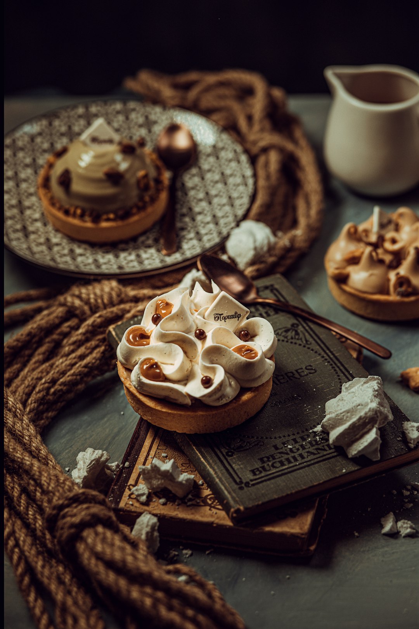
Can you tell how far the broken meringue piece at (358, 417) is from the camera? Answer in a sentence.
The distance between the lens and the broken meringue piece at (358, 417) is 0.502m.
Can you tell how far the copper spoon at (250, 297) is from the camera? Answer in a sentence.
The distance between the lens and the copper spoon at (250, 297) is 0.589m.
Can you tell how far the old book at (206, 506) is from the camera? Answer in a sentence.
The distance between the lens and the old book at (206, 506) is 0.502m.
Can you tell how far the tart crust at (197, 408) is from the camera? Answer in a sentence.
The distance between the lens and the tart crust at (197, 408) is 0.509m.
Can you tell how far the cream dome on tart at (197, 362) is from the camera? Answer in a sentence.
The distance between the lens and the cream dome on tart at (197, 362) is 0.520m.
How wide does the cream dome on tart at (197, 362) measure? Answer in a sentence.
The breadth of the cream dome on tart at (197, 362) is about 0.081m.
